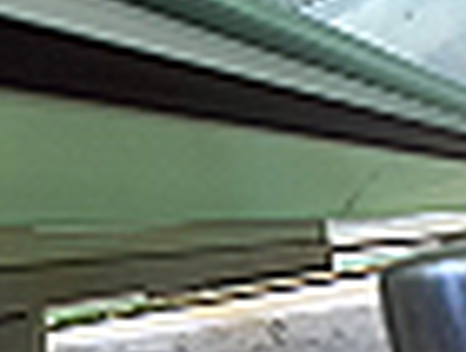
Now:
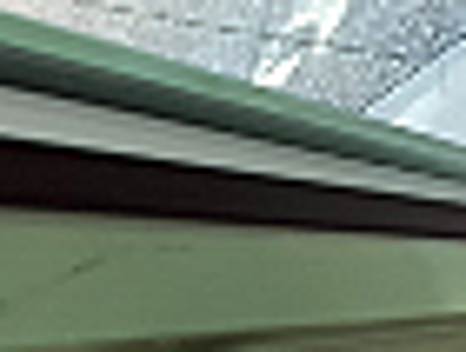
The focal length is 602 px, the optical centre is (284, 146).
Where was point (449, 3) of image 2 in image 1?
out of view
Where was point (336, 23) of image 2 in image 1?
out of view
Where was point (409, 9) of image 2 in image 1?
out of view
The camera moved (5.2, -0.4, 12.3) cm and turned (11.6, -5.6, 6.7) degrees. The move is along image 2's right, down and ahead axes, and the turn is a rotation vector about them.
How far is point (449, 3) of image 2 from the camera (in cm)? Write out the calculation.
Match in image 1: out of view, so can't triangulate
Depth by eye ≈ 118.8 cm
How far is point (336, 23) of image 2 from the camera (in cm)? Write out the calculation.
Match in image 1: out of view, so can't triangulate
Depth by eye ≈ 137.0 cm
